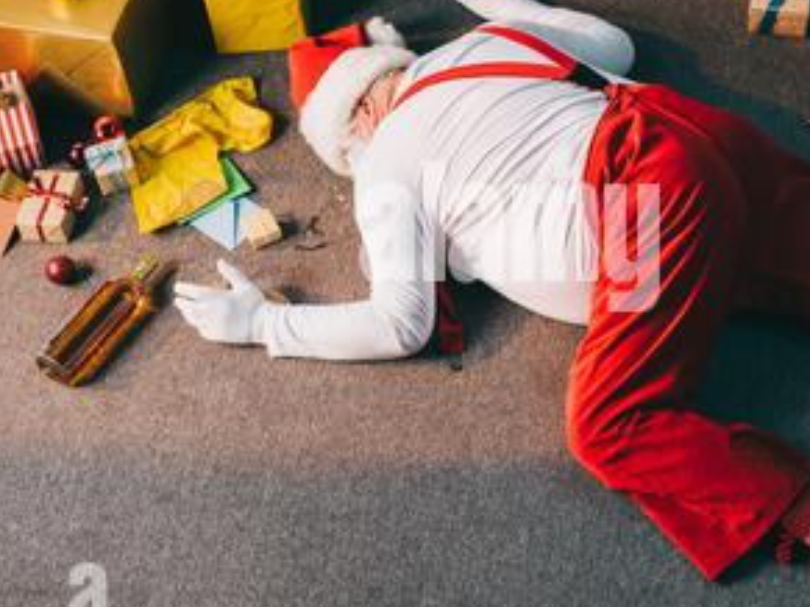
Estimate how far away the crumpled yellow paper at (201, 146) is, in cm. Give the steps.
Edges: (131, 206), (272, 114)
Actual span ≈ 34.0 cm
Span in the image = √((272 - 131)² + (206 - 114)²) = 168 px
Focal length ≈ 1190 px
Depth = focal length × actual span / span in the image = 1190 × 34.0 / 168 = 240.8 cm
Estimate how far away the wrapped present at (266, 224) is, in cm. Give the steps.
Edges: (257, 205), (257, 249)
Actual span ≈ 8.4 cm
Span in the image = 249 - 205 = 44 px
Depth = focal length × actual span / span in the image = 1190 × 8.4 / 44 = 227.2 cm
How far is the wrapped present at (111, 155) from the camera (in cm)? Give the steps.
Edges: (99, 117), (126, 189)
Actual span ≈ 15.3 cm
Span in the image = √((126 - 99)² + (189 - 117)²) = 77 px
Depth = focal length × actual span / span in the image = 1190 × 15.3 / 77 = 236.5 cm
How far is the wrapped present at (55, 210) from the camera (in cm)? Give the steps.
Edges: (51, 167), (51, 243)
Actual span ≈ 14.8 cm
Span in the image = 243 - 167 = 76 px
Depth = focal length × actual span / span in the image = 1190 × 14.8 / 76 = 231.7 cm
